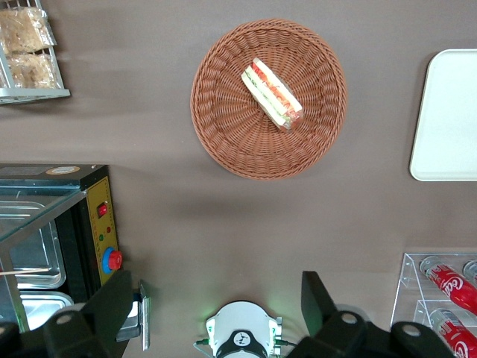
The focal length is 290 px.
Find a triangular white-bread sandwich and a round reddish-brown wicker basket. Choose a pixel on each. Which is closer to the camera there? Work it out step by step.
Triangular white-bread sandwich: at (271, 94), depth ≈ 49.8 cm
Round reddish-brown wicker basket: at (223, 131), depth ≈ 60.4 cm
Comparison: 49.8 < 60.4
Answer: triangular white-bread sandwich
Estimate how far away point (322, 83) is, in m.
0.56
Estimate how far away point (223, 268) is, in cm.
72.3
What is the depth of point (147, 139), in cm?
62.6
